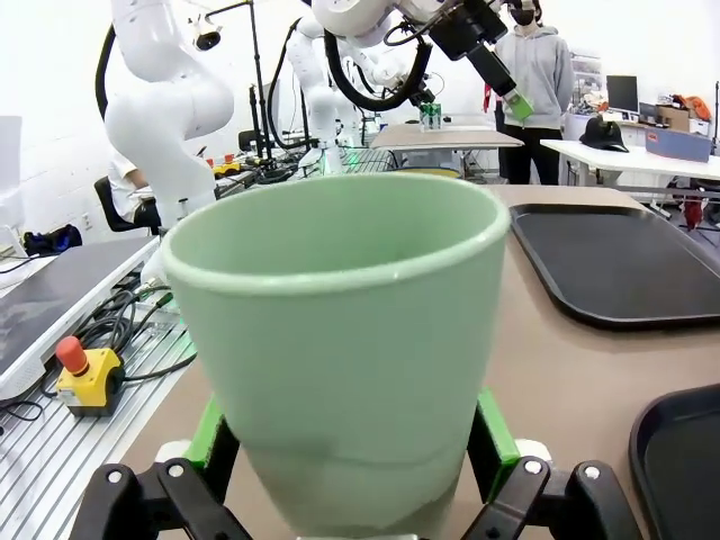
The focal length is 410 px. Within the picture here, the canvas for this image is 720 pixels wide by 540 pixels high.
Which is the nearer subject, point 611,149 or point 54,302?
point 54,302

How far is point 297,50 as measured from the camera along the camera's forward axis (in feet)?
5.09

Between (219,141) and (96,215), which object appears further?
(219,141)

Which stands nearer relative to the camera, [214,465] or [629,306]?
[214,465]

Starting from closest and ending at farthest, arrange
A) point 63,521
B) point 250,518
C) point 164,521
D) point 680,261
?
point 164,521 → point 250,518 → point 63,521 → point 680,261

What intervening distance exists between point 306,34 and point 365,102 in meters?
1.21

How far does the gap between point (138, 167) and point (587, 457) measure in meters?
0.66

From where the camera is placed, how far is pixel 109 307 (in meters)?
0.62

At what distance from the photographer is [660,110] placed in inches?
114.25

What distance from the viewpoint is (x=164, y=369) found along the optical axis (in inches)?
21.13

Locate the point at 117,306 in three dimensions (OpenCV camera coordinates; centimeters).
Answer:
(-41.9, 4.8, 61.2)

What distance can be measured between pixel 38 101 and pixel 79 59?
1.879 feet

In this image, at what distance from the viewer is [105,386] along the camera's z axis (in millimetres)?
442

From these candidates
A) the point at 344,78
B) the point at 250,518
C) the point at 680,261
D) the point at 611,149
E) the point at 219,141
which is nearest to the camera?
the point at 250,518

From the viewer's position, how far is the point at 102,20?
2373 millimetres

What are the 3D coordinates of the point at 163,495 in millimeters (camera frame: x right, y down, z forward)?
(-49, 53, 82)

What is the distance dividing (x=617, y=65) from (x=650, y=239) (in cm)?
444.2

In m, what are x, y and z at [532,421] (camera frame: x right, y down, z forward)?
(0.107, 0.089, 0.229)

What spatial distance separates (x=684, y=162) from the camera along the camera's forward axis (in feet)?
3.67

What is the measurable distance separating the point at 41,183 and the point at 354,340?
300.5cm

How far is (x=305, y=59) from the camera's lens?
1571mm

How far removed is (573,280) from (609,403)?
178 mm

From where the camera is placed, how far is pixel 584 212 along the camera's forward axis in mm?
570
